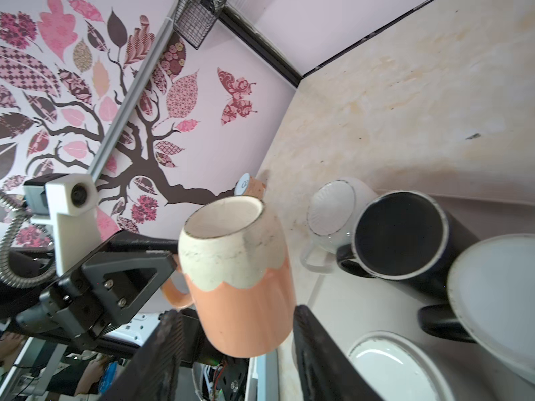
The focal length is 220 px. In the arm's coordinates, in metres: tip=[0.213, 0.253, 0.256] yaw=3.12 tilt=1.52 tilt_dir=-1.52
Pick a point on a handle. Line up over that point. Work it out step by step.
Handle: at (438, 322)
Spot straight below the gripper: below the picture
Error right in the picture: about 0.027 m
Error up in the picture: about 0.044 m
Picture right, in the arm's axes = (cos(yaw), sin(yaw)) = (cos(3.12), sin(3.12)) = (-1.000, 0.022)
Picture up, in the arm's axes = (-sin(yaw), cos(yaw)) = (-0.022, -1.000)
Move = error right * picture right + error up * picture up = 0.027 * (-1.000, 0.022) + 0.044 * (-0.022, -1.000) = (-0.028, -0.043) m
Goal = tip + move = (0.213, 0.253) + (-0.028, -0.043) = (0.185, 0.210) m
Length of the move = sqrt((-0.028)^2 + (-0.043)^2) = 0.051 m
Already lined up (within 0.02 m)? 0.051 >= 0.02, so no
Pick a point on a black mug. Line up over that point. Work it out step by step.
Black mug: at (409, 238)
Spot straight below the gripper: below the picture
Error right in the picture: about 0.055 m
Error up in the picture: about 0.084 m
Picture right, in the arm's axes = (cos(yaw), sin(yaw)) = (cos(3.12), sin(3.12)) = (-1.000, 0.022)
Picture up, in the arm's axes = (-sin(yaw), cos(yaw)) = (-0.022, -1.000)
Move = error right * picture right + error up * picture up = 0.055 * (-1.000, 0.022) + 0.084 * (-0.022, -1.000) = (-0.057, -0.083) m
Goal = tip + move = (0.213, 0.253) + (-0.057, -0.083) = (0.156, 0.170) m
Length of the move = sqrt((-0.057)^2 + (-0.083)^2) = 0.101 m
Already lined up (within 0.02 m)? 0.101 >= 0.02, so no
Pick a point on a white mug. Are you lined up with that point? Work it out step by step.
White mug: at (338, 204)
Spot straight below the gripper: below the picture
Error right in the picture: about 0.021 m
Error up in the picture: about 0.175 m
Picture right, in the arm's axes = (cos(yaw), sin(yaw)) = (cos(3.12), sin(3.12)) = (-1.000, 0.022)
Picture up, in the arm's axes = (-sin(yaw), cos(yaw)) = (-0.022, -1.000)
Move = error right * picture right + error up * picture up = 0.021 * (-1.000, 0.022) + 0.175 * (-0.022, -1.000) = (-0.025, -0.175) m
Goal = tip + move = (0.213, 0.253) + (-0.025, -0.175) = (0.188, 0.078) m
Length of the move = sqrt((-0.025)^2 + (-0.175)^2) = 0.177 m
Lined up (within 0.02 m)? 0.177 >= 0.02, so no
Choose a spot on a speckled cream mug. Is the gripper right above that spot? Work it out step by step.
Speckled cream mug: at (246, 301)
Spot straight below the gripper: below the picture
Error right in the picture: about -0.021 m
Error up in the picture: about 0.028 m
Picture right, in the arm's axes = (cos(yaw), sin(yaw)) = (cos(3.12), sin(3.12)) = (-1.000, 0.022)
Picture up, in the arm's axes = (-sin(yaw), cos(yaw)) = (-0.022, -1.000)
Move = error right * picture right + error up * picture up = -0.021 * (-1.000, 0.022) + 0.028 * (-0.022, -1.000) = (0.020, -0.028) m
Goal = tip + move = (0.213, 0.253) + (0.020, -0.028) = (0.233, 0.225) m
Length of the move = sqrt(0.020^2 + (-0.028)^2) = 0.034 m
Lined up (within 0.02 m)? 0.034 >= 0.02, so no
